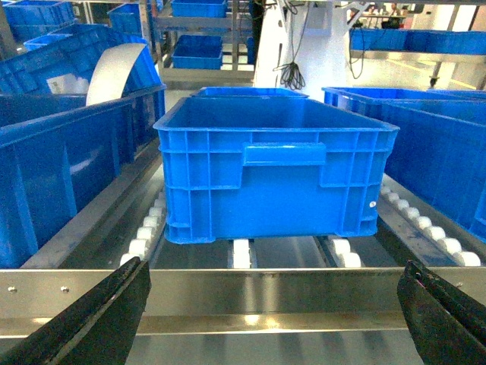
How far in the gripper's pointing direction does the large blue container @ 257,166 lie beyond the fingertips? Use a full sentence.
The forward offset of the large blue container @ 257,166 from the gripper's fingertips along the approach axis is 277 mm.
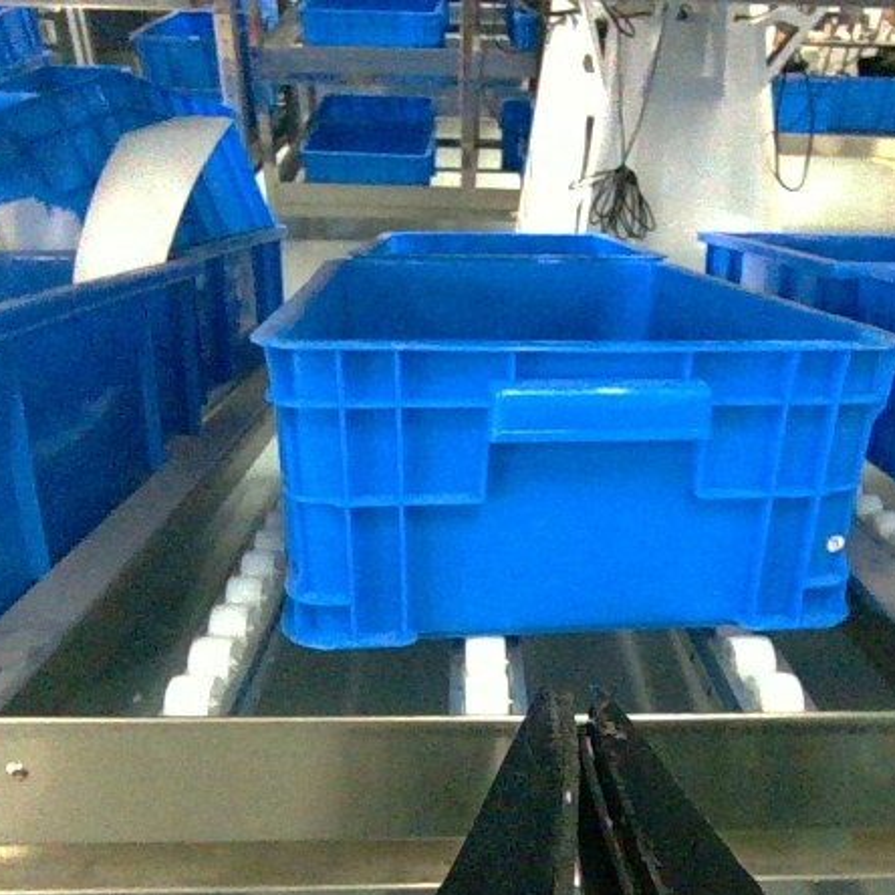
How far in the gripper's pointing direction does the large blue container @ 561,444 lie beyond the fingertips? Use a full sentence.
The forward offset of the large blue container @ 561,444 from the gripper's fingertips along the approach axis is 278 mm.
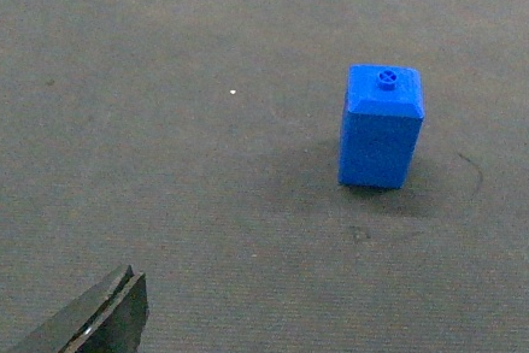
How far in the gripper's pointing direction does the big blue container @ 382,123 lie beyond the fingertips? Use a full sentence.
The forward offset of the big blue container @ 382,123 from the gripper's fingertips along the approach axis is 180 mm.
